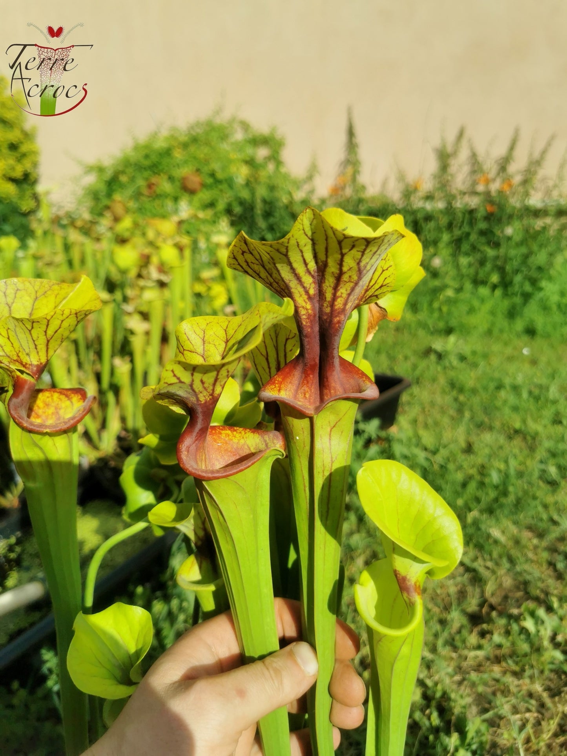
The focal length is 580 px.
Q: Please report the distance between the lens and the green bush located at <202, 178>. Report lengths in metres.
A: 2.818
